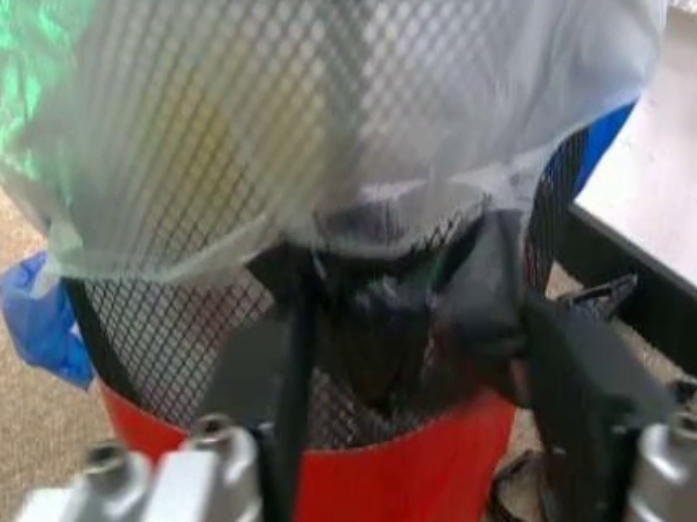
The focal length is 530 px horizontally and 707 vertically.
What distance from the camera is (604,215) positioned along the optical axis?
1.435 feet

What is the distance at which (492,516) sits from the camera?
324 mm

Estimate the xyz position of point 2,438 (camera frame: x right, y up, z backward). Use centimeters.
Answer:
(-25.4, -9.8, -37.7)

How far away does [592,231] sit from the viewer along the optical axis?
446 millimetres

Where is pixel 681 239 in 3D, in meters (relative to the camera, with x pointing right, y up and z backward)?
(0.250, 0.012, -0.392)

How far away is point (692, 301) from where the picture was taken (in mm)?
387

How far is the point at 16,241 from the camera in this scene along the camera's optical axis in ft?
1.77

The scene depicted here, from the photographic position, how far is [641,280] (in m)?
0.42

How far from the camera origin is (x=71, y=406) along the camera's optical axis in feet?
1.29

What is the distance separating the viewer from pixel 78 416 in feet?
1.27

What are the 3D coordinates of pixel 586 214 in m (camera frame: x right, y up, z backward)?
(0.203, 0.030, -0.450)

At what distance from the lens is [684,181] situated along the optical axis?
378 millimetres
